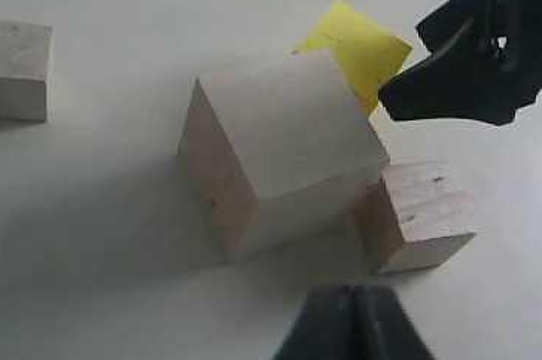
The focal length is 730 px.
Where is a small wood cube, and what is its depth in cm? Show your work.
Location: (12, 52)
Opposite edges: (5, 118), (12, 23)
Apparent size = √((12 - 5)² + (118 - 23)²) = 95 px
Physical size ≈ 5.3 cm
Depth = focal length · physical size / apparent size = 730 · 5.3 / 95 = 40.7 cm
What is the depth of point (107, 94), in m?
0.446
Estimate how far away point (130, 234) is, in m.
0.403
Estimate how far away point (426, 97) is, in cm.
39.6
